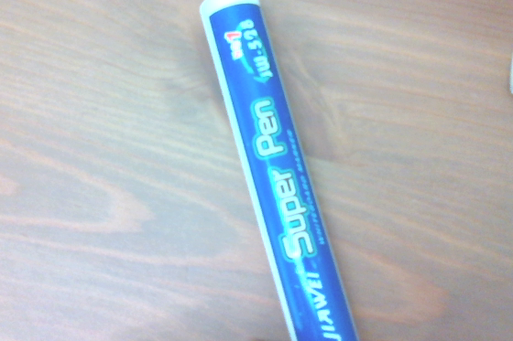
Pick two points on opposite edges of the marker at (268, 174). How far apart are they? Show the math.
Physical size ≈ 1.6 cm
Edges: (246, 181), (305, 164)
Size in pixels = √((305 − 246)² + (181 − 164)²) = 61 px
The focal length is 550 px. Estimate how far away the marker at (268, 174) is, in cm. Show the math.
Distance from the camera = focal length × physical size / size in pixels = 550 × 1.6 / 61 = 14.4 cm
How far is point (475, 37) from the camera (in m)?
0.163
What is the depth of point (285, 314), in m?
0.143
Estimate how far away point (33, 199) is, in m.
0.161
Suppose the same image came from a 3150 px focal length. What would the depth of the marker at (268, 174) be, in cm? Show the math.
Distance from the camera = focal length × physical size / size in pixels = 3150 × 1.6 / 61 = 82.6 cm
